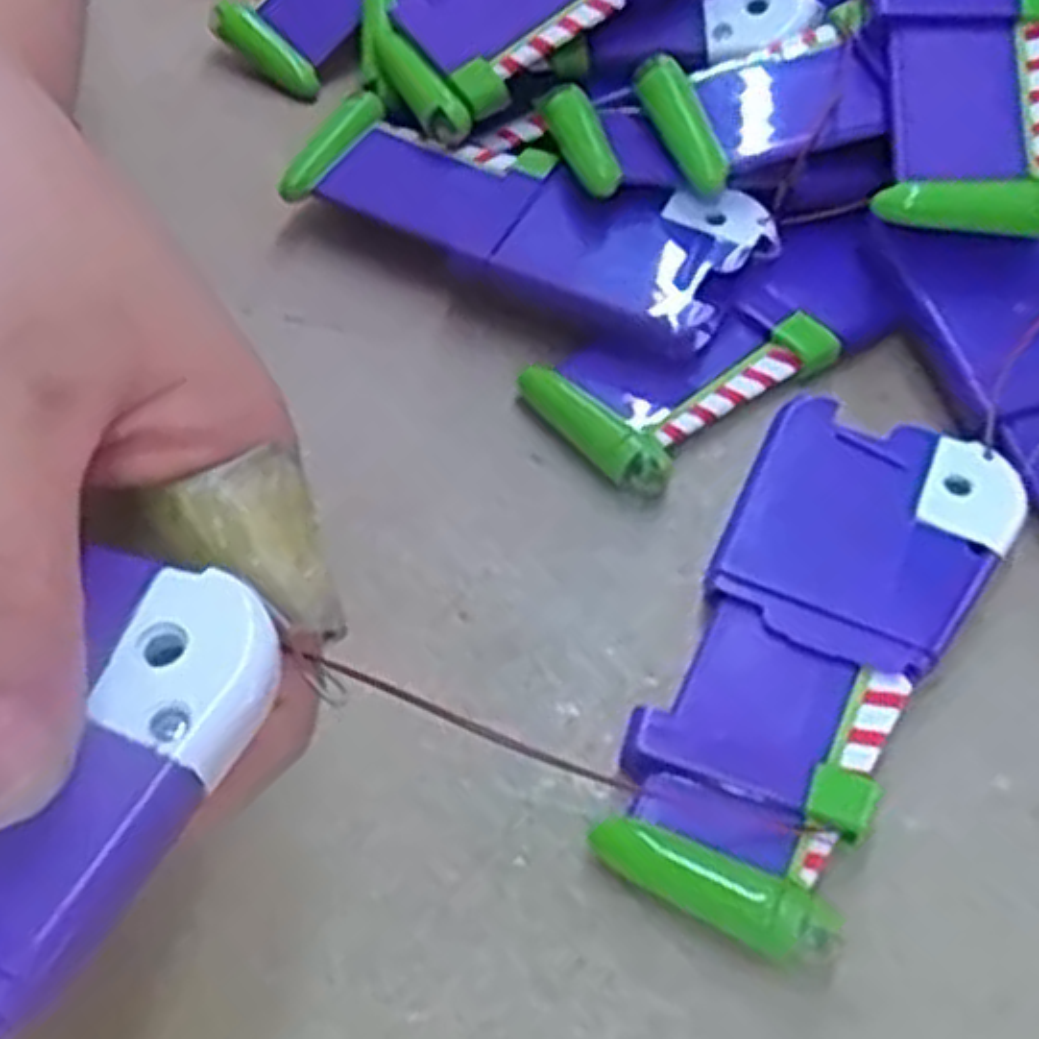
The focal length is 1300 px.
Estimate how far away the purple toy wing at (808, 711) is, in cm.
25.9
